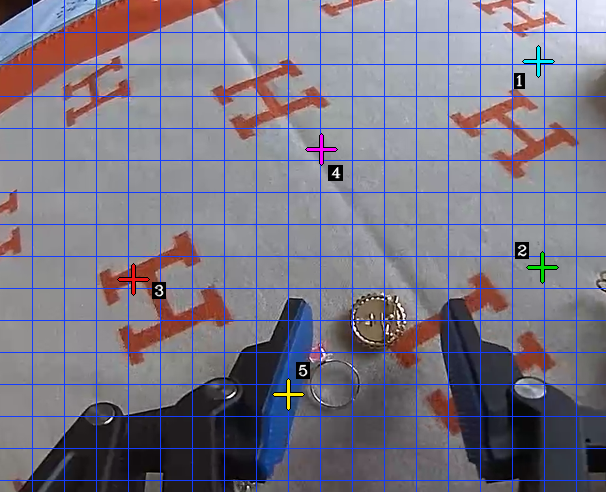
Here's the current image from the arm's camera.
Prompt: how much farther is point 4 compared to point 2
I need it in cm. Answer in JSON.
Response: {"estimate_cm": 3.9}

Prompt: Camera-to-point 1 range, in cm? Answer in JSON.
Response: {"estimate_cm": 19.2}

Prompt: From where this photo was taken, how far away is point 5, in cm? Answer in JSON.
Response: {"estimate_cm": 8.9}

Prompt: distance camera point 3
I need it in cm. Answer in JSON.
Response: {"estimate_cm": 16.4}

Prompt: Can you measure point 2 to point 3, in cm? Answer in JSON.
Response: {"estimate_cm": 16.3}

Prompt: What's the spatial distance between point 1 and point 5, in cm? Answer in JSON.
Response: {"estimate_cm": 21.8}

